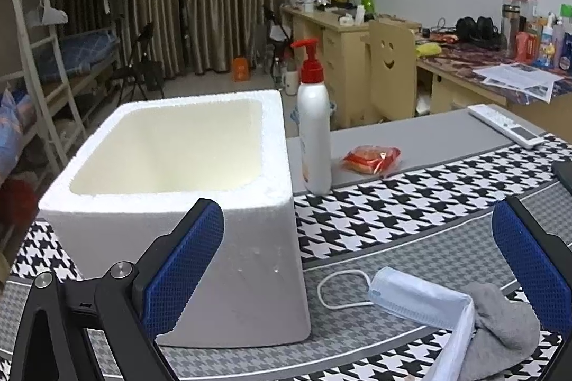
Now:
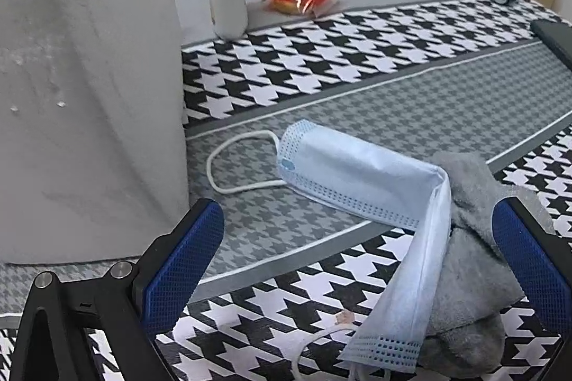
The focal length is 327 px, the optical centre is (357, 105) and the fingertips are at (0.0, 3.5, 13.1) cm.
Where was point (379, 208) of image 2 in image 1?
[432, 318]
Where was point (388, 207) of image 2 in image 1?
[437, 318]
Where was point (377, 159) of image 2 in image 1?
[432, 290]
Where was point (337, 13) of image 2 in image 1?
[399, 173]
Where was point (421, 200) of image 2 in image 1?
[456, 313]
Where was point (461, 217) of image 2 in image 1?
[482, 322]
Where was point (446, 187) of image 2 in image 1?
[471, 306]
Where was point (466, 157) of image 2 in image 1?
[487, 286]
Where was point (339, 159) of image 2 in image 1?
[410, 291]
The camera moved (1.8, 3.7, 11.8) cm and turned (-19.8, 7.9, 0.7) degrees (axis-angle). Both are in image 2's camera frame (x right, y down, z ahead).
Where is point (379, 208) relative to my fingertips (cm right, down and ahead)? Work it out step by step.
Match in image 1: (432, 318)
Lens distortion: too large to triangulate
Depth by eye ~ 16.3 cm
Right of the camera ~ 1.1 cm
Down from the camera ~ 5.4 cm
From the fingertips = (right, down, depth) - fingertips = (1.1, 5.4, 16.3) - (0.0, 3.5, 13.1) = (1.1, 1.9, 3.2) cm
Between the fingers? no
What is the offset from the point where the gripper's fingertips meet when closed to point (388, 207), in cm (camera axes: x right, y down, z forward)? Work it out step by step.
Match in image 1: (437, 318)
Lens distortion: too large to triangulate
Depth by eye ~ 16.0 cm
Right of the camera ~ 1.6 cm
Down from the camera ~ 5.2 cm
From the fingertips = (right, down, depth) - fingertips = (1.6, 5.2, 16.0) - (0.0, 3.5, 13.1) = (1.6, 1.7, 2.9) cm
Between the fingers? no
